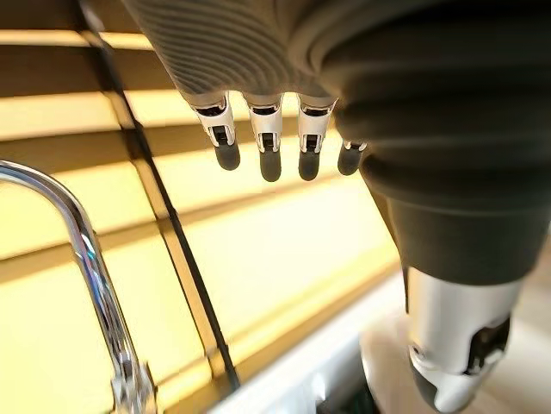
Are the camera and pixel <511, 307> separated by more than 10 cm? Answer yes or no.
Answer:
No
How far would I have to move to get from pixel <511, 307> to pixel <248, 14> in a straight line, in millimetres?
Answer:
99 mm
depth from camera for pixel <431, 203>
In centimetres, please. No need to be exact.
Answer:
6 cm
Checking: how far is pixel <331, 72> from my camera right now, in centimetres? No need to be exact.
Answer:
6 cm
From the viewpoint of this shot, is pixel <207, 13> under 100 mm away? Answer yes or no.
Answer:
Yes
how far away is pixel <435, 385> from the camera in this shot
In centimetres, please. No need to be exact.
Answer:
9 cm
